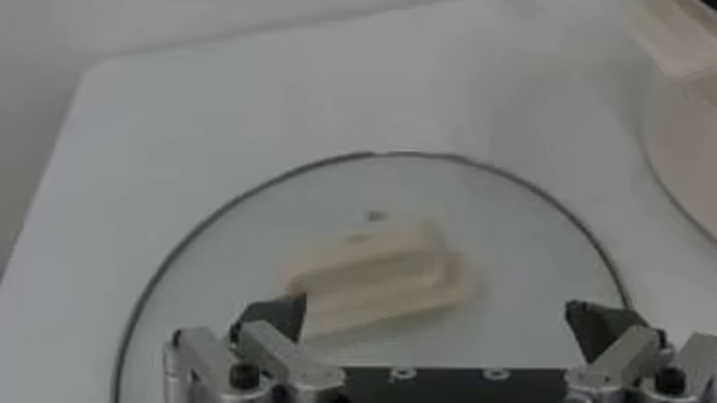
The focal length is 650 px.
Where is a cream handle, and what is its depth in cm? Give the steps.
Pixel: (372, 274)
Edge pixels: (285, 292), (459, 250)
Size in pixels = √((459 − 285)² + (292 − 250)²) = 179 px
True size ≈ 9.2 cm
Depth = focal length × true size ÷ size in pixels = 650 × 9.2 ÷ 179 = 33.4 cm
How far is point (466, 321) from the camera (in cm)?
35.2
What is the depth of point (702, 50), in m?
0.311
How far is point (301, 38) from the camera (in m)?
0.607
